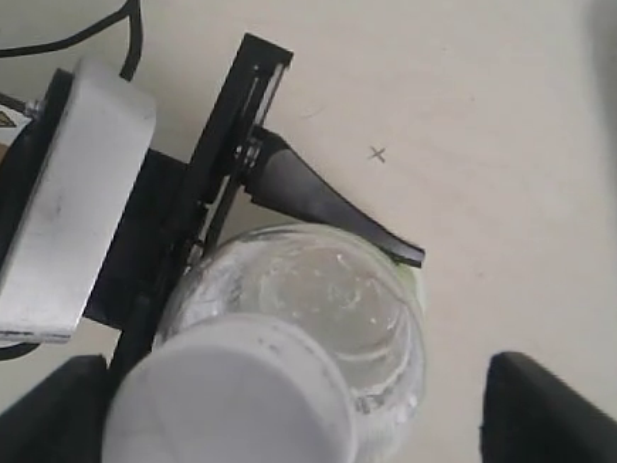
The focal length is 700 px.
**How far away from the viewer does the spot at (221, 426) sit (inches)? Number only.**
4.2

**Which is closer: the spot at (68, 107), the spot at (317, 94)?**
spot at (68, 107)

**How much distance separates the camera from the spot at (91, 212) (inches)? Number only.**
6.9

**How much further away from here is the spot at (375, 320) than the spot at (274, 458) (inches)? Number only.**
2.2

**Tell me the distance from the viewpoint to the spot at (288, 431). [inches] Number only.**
4.1

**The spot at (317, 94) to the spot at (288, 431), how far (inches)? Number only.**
9.9

